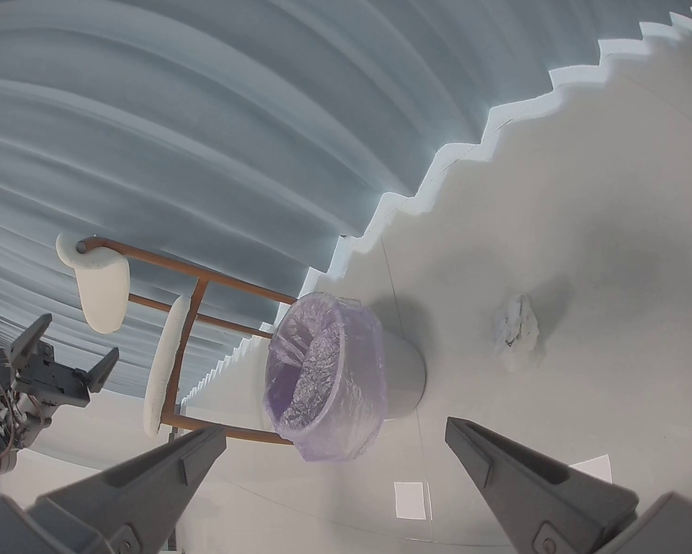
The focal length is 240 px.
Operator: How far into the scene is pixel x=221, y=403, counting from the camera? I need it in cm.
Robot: about 127.2cm
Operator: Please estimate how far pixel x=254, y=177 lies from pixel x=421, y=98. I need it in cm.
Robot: about 42.6cm
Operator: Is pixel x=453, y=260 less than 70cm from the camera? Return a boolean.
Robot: true
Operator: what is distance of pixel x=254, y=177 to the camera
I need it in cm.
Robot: about 55.4cm
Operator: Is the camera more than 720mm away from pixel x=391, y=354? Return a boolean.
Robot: false
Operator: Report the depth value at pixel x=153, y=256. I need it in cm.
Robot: about 52.5cm
